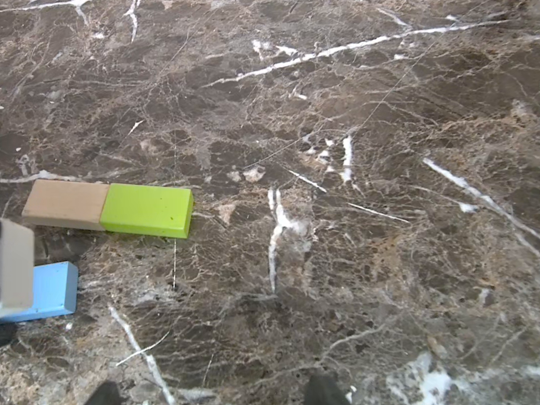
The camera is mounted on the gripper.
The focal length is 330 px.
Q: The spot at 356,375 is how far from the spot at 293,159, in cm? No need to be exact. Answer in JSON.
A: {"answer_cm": 14}
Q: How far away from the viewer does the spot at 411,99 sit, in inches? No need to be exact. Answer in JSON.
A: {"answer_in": 11}
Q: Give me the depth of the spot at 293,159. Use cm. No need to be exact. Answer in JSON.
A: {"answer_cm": 26}
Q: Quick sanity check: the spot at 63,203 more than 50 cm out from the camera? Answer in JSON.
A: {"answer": false}
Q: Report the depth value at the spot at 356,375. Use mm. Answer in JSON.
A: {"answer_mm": 194}
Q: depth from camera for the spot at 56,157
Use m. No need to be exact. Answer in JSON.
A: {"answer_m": 0.25}
